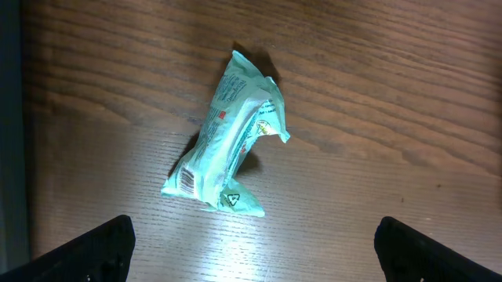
how do i move the hand so it points straight at the green packet seen at 231,137, left/right and up/down

Move the gripper 1.4 cm left and 0.0 cm up.

Approach-axis distance from fingertips to the green packet seen at 231,137, please.

Approximately 8.2 cm.

How deep is the barcode seen at 187,180 relative to the fingertips, in the gripper's pointing direction?

8.1 cm in the pointing direction.

How much left-right adjustment before the fingers are lined up with the barcode seen at 187,180?

That's 4.7 cm left.

